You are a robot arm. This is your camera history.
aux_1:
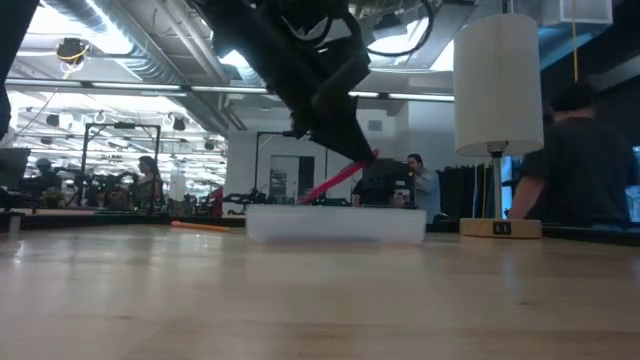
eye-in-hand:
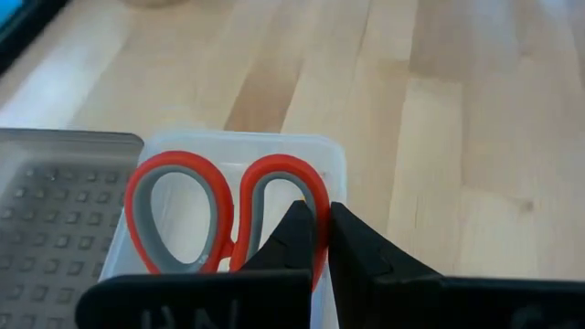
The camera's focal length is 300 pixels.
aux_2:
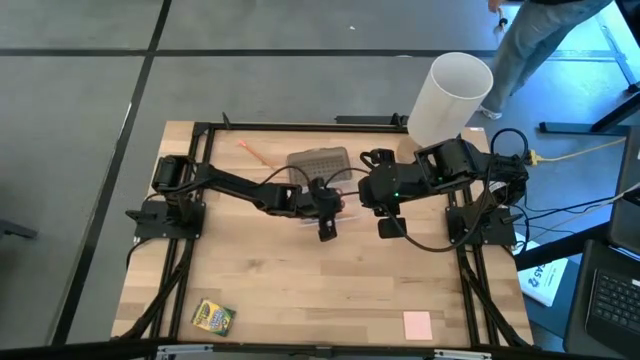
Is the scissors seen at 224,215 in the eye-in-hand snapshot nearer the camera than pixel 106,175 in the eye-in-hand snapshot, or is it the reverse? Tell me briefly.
The scissors seen at 224,215 in the eye-in-hand snapshot is in front.
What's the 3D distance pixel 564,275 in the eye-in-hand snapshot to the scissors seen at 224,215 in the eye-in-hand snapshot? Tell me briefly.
Just about 0.214 metres.
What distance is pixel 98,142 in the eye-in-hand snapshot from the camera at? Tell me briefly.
That's 0.249 metres.
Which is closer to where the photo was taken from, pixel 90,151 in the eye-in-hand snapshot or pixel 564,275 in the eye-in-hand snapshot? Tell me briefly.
Pixel 564,275 in the eye-in-hand snapshot, it seems.
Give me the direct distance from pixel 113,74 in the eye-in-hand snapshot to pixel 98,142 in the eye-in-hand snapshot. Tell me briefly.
My estimate is 0.081 metres.
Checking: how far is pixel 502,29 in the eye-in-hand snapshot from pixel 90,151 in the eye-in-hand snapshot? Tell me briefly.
I'd say 0.394 metres.
